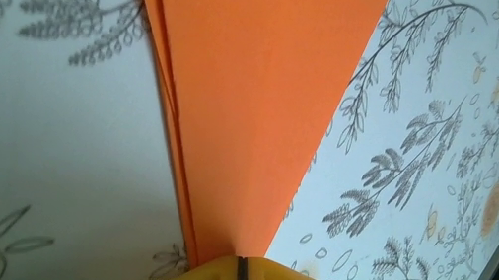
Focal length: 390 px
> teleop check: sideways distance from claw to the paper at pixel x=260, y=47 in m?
About 0.004 metres right, I think.
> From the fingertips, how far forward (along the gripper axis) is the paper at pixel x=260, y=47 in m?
The paper at pixel x=260, y=47: 0.015 metres.
